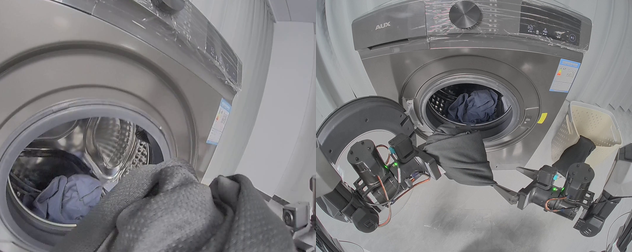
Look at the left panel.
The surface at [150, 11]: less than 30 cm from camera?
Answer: yep
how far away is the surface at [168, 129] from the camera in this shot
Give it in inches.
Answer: roughly 11 in
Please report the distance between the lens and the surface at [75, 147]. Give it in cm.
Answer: roughly 45 cm
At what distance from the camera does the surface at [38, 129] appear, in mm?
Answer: roughly 143 mm
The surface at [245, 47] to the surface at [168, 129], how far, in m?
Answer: roughly 1.82 m
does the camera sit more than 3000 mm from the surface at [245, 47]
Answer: nope
